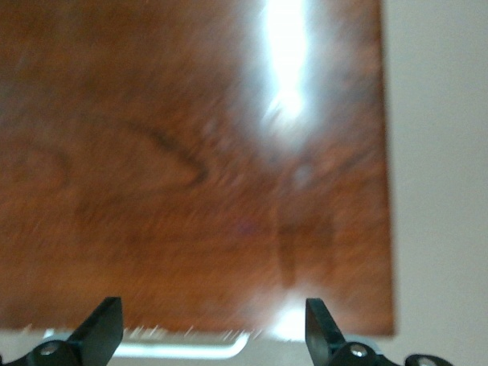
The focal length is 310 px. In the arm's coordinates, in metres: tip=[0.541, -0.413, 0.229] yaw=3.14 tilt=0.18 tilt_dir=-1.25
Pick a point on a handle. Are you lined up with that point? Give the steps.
Handle: pixel (175, 349)
Going straight down, the gripper lands at: (218, 303)
Error right in the picture ≈ -0.045 m
Error up in the picture ≈ -0.057 m
Picture right, in the arm's axes = (cos(yaw), sin(yaw)) = (cos(3.14), sin(3.14)) = (-1.000, 0.002)
Picture up, in the arm's axes = (-sin(yaw), cos(yaw)) = (-0.002, -1.000)
Move = error right × picture right + error up × picture up = -0.045 × (-1.000, 0.002) + (-0.057) × (-0.002, -1.000) = (0.045, 0.057) m
Goal = tip + move = (0.541, -0.413) + (0.045, 0.057) = (0.586, -0.356) m
Length of the move = √(0.045² + 0.057²) = 0.073 m
Lined up (within 0.02 m)? 0.073 ≥ 0.02, so no
